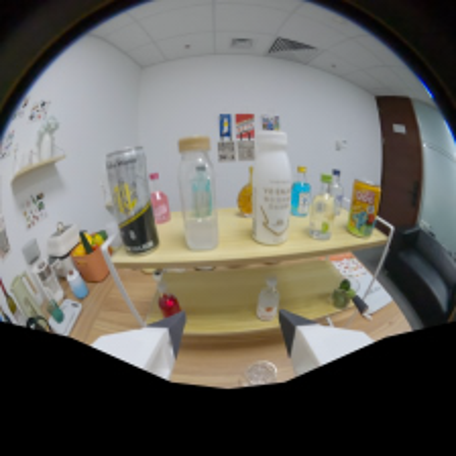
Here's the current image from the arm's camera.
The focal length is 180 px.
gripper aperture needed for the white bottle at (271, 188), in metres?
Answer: 0.046 metres
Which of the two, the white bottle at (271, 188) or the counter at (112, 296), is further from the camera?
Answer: The counter
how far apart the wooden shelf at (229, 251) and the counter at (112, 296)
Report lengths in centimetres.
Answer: 60.5 centimetres
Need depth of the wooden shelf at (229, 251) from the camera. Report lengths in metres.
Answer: 0.232 metres
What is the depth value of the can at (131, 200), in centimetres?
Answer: 19.4 centimetres
